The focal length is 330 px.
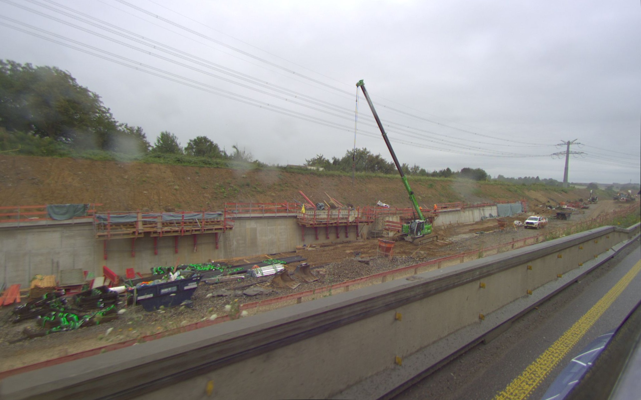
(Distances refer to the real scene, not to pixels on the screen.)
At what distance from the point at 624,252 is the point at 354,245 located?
92.5ft

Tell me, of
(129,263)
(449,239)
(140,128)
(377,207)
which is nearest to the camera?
(129,263)

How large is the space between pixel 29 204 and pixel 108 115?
24.1 metres

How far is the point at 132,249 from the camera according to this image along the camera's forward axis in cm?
2796

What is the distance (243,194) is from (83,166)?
1677cm

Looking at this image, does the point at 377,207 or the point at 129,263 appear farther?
the point at 377,207

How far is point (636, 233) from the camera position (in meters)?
12.1

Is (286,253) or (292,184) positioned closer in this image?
(286,253)

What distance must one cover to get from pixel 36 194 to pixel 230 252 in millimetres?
17193

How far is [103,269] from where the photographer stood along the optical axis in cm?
2348

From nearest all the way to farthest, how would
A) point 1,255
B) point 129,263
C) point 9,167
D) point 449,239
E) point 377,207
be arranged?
1. point 1,255
2. point 129,263
3. point 9,167
4. point 449,239
5. point 377,207

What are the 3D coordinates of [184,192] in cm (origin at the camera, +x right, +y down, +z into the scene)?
(-1445, -35, 3646)

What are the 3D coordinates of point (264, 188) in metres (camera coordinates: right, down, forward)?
(-6.88, -1.03, 43.94)

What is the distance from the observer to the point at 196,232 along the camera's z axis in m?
29.6

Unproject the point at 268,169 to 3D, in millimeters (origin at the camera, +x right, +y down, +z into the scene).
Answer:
(-7152, -3834, 49253)

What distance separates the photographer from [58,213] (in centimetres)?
2519

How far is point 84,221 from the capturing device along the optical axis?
26.2 m

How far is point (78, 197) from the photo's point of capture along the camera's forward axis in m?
30.2

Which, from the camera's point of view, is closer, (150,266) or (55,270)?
(55,270)

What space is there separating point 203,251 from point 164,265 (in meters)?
3.68

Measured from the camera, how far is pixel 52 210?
24.9m

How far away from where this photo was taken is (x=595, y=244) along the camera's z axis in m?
7.25

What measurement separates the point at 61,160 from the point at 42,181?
3.89 meters
